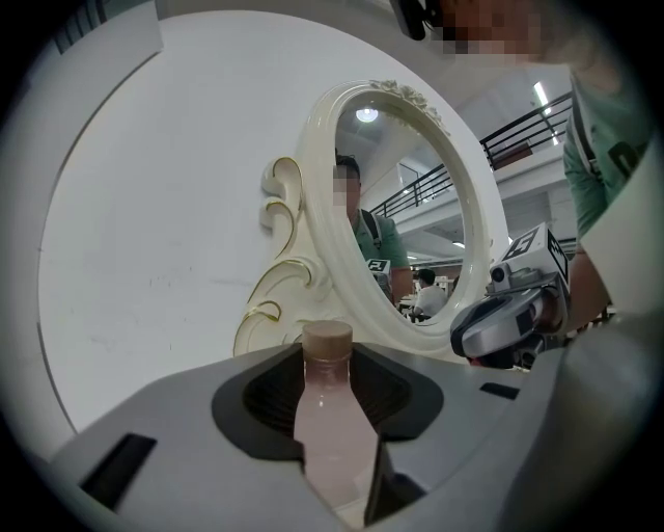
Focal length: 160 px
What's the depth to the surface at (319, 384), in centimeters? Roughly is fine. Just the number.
10

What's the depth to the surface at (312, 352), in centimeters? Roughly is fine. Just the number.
10

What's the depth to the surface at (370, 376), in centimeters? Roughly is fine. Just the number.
8

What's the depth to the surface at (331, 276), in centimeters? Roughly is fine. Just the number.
19

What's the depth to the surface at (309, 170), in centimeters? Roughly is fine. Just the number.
18

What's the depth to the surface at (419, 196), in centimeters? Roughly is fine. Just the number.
350

